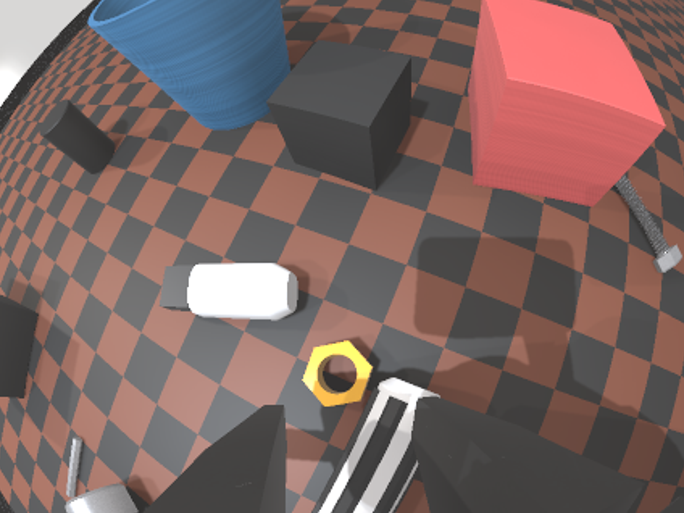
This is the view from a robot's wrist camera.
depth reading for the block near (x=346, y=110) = 10 cm
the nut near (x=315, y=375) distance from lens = 10 cm
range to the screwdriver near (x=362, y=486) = 8 cm
